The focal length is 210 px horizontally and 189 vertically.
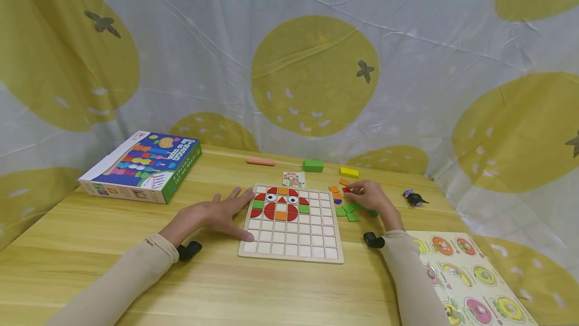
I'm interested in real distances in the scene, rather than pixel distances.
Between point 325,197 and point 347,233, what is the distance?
0.405ft

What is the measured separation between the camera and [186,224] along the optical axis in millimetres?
363

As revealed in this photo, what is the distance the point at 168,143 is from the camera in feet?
1.936

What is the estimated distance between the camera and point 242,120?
635mm

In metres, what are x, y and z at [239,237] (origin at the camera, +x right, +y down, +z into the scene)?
(-0.117, 0.172, 0.448)

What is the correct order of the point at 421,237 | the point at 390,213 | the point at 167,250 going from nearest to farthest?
the point at 167,250
the point at 390,213
the point at 421,237

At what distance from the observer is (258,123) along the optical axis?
643 mm

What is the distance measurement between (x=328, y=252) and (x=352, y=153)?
1.213ft

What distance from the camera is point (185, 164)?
56.7 cm

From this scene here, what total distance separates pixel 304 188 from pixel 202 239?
291 mm

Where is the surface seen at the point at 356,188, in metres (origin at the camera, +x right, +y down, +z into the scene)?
(0.179, 0.082, 0.634)

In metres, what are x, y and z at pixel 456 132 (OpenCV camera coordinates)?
(0.479, -0.102, 0.636)

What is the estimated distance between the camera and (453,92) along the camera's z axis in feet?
1.809

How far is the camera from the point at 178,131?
0.667m

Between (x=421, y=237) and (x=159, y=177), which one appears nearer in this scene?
(x=159, y=177)

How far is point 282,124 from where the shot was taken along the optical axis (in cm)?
64.1

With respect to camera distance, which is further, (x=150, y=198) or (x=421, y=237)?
(x=421, y=237)

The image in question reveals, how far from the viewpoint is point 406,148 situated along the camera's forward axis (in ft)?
2.219

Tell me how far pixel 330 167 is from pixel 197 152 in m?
0.421

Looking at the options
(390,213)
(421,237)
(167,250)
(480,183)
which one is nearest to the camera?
(167,250)

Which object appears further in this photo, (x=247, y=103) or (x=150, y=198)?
(x=247, y=103)

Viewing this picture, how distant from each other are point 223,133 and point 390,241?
555mm

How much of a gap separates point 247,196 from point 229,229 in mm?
140
